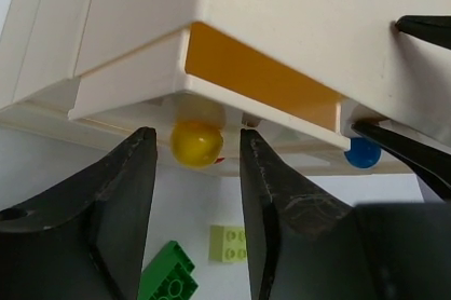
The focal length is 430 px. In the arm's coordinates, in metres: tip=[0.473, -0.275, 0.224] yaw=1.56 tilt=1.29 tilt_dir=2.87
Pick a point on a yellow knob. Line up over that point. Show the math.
Yellow knob: at (196, 140)
Where the gripper would land: (190, 139)
Gap right in the picture: about 0.003 m
Gap up in the picture: about 0.000 m
Picture right, in the arm's axes = (cos(yaw), sin(yaw)) = (cos(1.56), sin(1.56)) = (0.011, 1.000)
Picture up, in the arm's axes = (-sin(yaw), cos(yaw)) = (-1.000, 0.011)
Move = gap right * picture right + gap up * picture up = 0.003 * (0.011, 1.000) + 0.000 * (-1.000, 0.011) = (0.000, 0.003) m
New position = tip + move = (0.473, -0.275) + (0.000, 0.003) = (0.473, -0.272) m
Distance to move = sqrt(0.000^2 + 0.003^2) = 0.003 m
Lined up to begin with (within 0.02 m)? 0.003 < 0.02, so yes
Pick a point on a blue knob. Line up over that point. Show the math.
Blue knob: at (363, 152)
Where the gripper would land: (190, 139)
Gap right in the picture: about 0.110 m
Gap up in the picture: about 0.007 m (measured in the arm's xy plane; from this camera angle, the point appears below the landing spot)
Picture right, in the arm's axes = (cos(yaw), sin(yaw)) = (cos(1.56), sin(1.56)) = (0.011, 1.000)
Picture up, in the arm's axes = (-sin(yaw), cos(yaw)) = (-1.000, 0.011)
Move = gap right * picture right + gap up * picture up = 0.110 * (0.011, 1.000) + 0.007 * (-1.000, 0.011) = (-0.006, 0.110) m
New position = tip + move = (0.473, -0.275) + (-0.006, 0.110) = (0.467, -0.165) m
Distance to move = sqrt((-0.006)^2 + 0.110^2) = 0.110 m
Lined up to begin with (within 0.02 m)? 0.110 >= 0.02, so no
